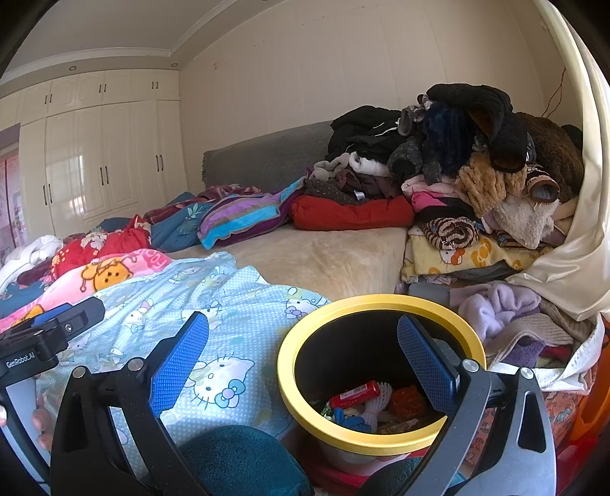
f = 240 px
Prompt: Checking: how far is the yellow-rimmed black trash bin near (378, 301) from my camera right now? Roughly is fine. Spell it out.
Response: Thirty-eight centimetres.

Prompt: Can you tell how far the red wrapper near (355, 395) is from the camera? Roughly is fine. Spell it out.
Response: Thirty-five centimetres.

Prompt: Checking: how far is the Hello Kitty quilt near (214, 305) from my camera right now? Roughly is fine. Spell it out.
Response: Forty-six centimetres.

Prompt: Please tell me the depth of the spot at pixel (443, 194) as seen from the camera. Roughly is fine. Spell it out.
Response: Seventy-six centimetres.

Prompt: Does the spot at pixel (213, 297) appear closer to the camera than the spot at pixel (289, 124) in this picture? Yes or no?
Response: Yes.

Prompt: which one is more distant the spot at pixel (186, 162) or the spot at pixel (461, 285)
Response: The spot at pixel (186, 162).

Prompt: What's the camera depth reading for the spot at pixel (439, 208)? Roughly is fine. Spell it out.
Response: Seventy-seven centimetres.

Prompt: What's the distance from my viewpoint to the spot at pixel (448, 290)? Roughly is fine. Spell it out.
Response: Seventy-three centimetres.

